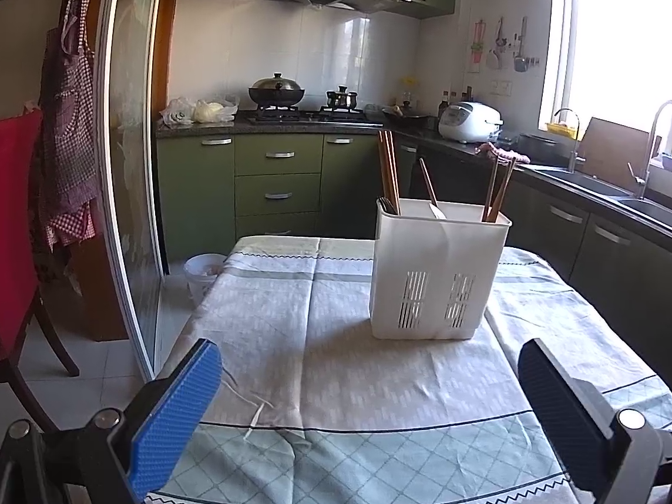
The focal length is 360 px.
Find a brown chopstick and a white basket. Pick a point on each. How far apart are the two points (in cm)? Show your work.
Brown chopstick: at (497, 204), depth: about 40.2 cm
White basket: at (435, 268), depth: about 38.2 cm
Difference across the image: about 10.6 cm
Depth difference = 40.2 - 38.2 = 2.0 cm
Distance = sqrt(difference across the image^2 + depth difference^2) = sqrt(10.6^2 + 2.0^2) = 10.8 cm
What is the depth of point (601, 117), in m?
1.446
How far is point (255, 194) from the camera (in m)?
1.813
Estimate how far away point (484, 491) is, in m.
0.236
